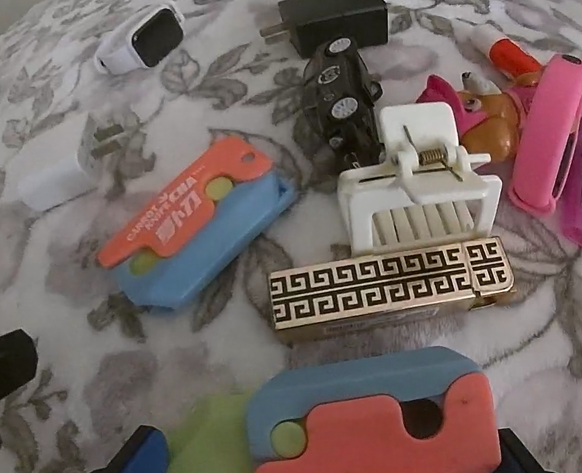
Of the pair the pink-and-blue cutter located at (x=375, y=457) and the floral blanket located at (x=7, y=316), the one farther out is the floral blanket.
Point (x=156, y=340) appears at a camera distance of 13.0 cm.
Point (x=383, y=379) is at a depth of 9.3 cm.
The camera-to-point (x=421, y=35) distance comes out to 19.9 cm.
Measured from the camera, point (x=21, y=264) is 16.2 cm away.
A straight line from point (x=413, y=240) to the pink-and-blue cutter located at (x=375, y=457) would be 6.9 cm long.
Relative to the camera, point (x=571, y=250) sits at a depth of 12.3 cm.
